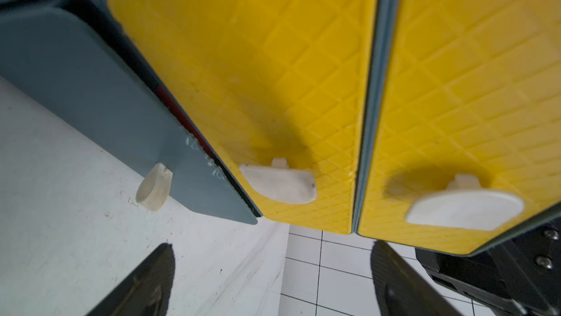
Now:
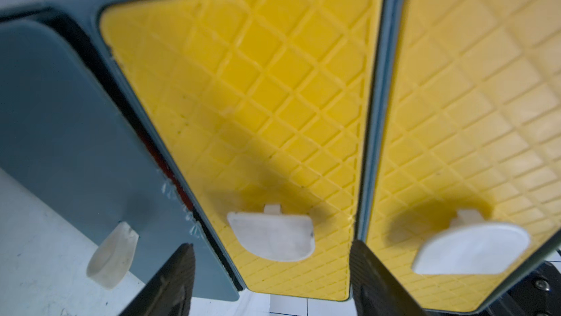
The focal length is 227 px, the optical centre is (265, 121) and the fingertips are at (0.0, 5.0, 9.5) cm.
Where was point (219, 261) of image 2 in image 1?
[239, 195]
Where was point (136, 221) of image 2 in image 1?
[169, 162]
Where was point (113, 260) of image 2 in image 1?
[154, 191]
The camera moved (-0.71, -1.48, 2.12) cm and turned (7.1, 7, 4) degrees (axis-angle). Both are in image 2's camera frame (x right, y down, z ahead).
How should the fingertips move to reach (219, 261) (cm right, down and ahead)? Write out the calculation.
Same point in image 1: (239, 195)
Lens distortion: small, but non-square pixels can throw off triangulation
Depth by eye ≈ 12.7 cm
Right of the camera ≈ -2.6 cm
Down from the camera ≈ 7.3 cm
From the fingertips = (right, down, depth) - fingertips = (-2.6, 7.3, 12.7) - (0.0, 5.0, 9.5) = (-2.6, 2.3, 3.2) cm
Is that point where the fingertips would close? no
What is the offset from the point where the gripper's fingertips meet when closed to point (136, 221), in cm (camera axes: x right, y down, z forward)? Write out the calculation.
Same point in image 1: (169, 162)
Lens distortion: small, but non-square pixels can throw off triangulation
Depth by eye ≈ 11.1 cm
Right of the camera ≈ -6.3 cm
Down from the camera ≈ 4.6 cm
From the fingertips = (right, down, depth) - fingertips = (-6.3, 4.6, 11.1) - (0.0, 5.0, 9.5) = (-6.3, -0.4, 1.6) cm
Is that point where the fingertips would close? no
